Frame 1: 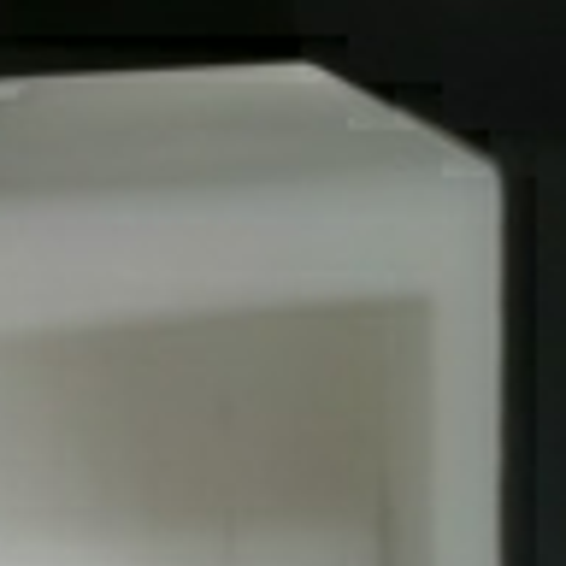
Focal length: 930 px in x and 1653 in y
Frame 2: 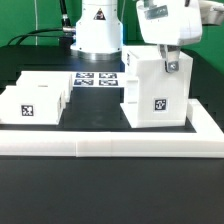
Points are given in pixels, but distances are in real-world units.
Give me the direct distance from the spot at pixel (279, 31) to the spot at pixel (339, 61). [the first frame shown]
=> 0.4 inches
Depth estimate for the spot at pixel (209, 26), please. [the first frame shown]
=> 6.7 inches
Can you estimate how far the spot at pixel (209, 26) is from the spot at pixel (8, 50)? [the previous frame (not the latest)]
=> 1.4 inches
